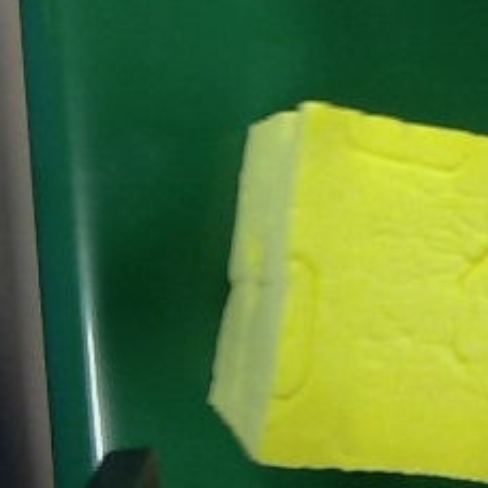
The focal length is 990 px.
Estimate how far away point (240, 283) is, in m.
0.21
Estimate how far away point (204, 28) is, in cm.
22.8
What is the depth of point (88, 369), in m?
0.22
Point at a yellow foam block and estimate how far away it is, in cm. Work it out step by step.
Pixel: (412, 262)
Edges: (382, 469), (431, 126)
Size in pixels = sqrt((431 - 382)^2 + (469 - 126)^2) = 346 px
Actual size: about 6.2 cm
Depth = focal length * actual size / size in pixels = 990 * 6.2 / 346 = 17.7 cm
